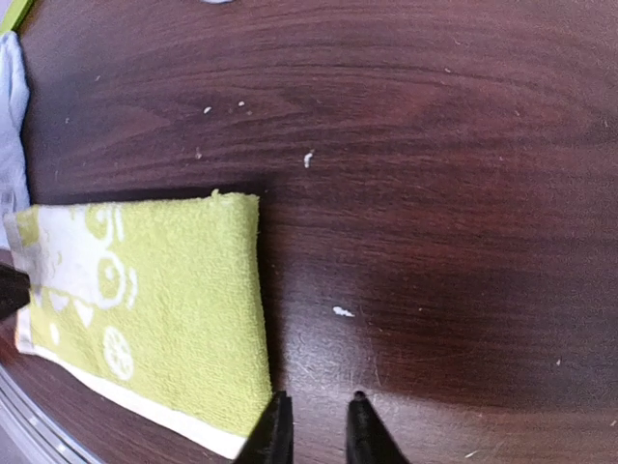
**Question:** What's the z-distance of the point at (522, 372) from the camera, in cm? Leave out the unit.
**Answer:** 11.2

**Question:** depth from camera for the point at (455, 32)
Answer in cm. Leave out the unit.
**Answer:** 12.5

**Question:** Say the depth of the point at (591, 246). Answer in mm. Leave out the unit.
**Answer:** 105

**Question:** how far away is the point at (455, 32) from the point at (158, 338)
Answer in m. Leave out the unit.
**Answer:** 0.213

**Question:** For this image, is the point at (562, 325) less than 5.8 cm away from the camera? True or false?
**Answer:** false

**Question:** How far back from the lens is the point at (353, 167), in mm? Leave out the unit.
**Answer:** 138

